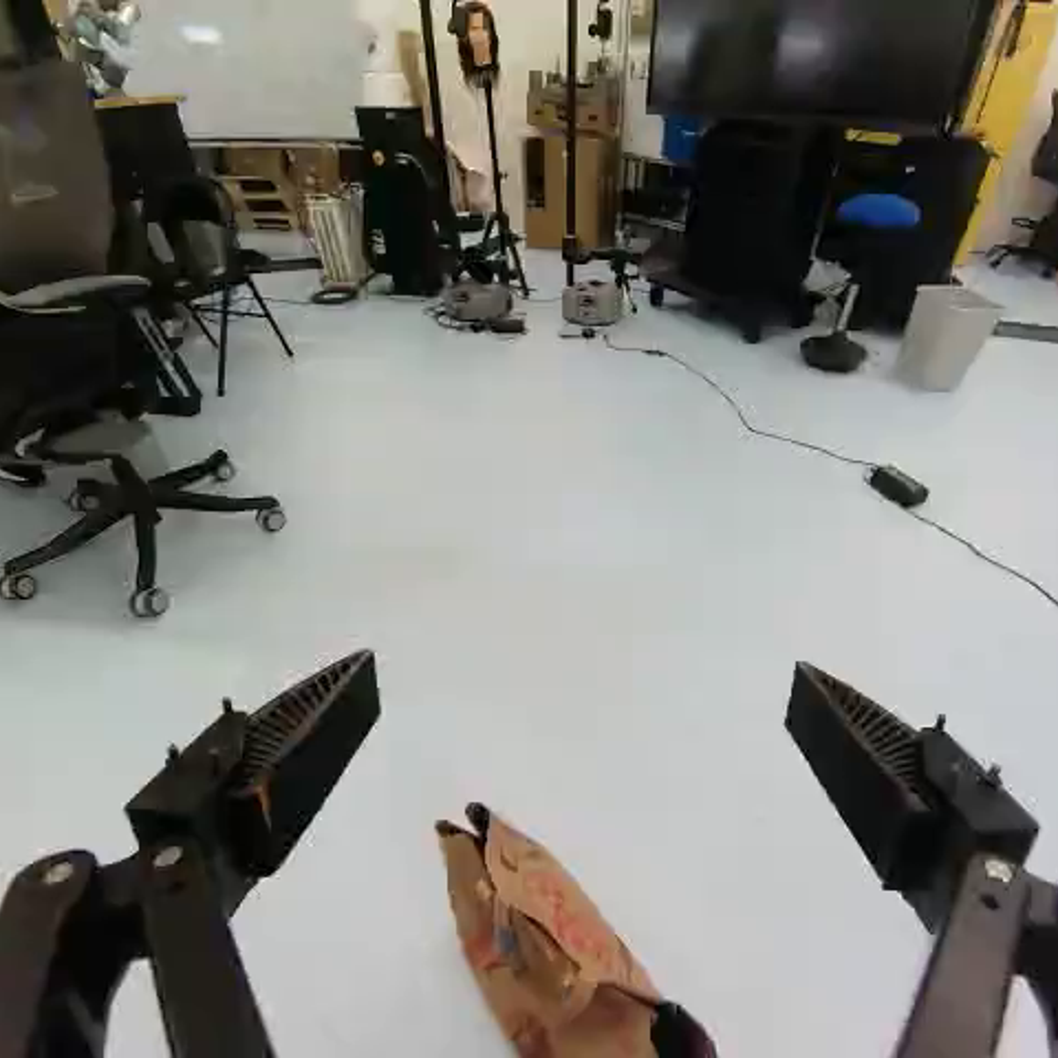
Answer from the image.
which one closer to camera, the light waste bin or the brown paper grocery bag? Answer in JSON. Answer: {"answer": "brown paper grocery bag"}
Check whether the width of the light waste bin is under 60 centimeters. Answer in JSON. Answer: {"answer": true}
